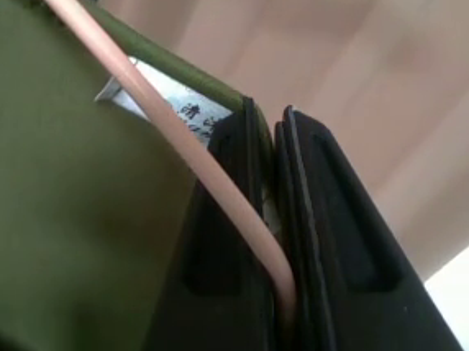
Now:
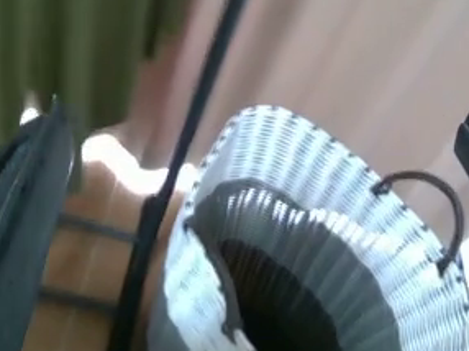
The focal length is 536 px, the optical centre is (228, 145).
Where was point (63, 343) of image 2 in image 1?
out of view
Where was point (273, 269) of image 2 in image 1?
out of view
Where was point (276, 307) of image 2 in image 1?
out of view
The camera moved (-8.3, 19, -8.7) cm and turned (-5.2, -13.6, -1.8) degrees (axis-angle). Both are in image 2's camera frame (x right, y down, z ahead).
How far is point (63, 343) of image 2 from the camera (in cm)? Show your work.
Same point in image 1: out of view, so can't triangulate
Estimated depth ≈ 90.1 cm
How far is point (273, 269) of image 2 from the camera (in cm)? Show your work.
Same point in image 1: out of view, so can't triangulate
Estimated depth ≈ 99.3 cm
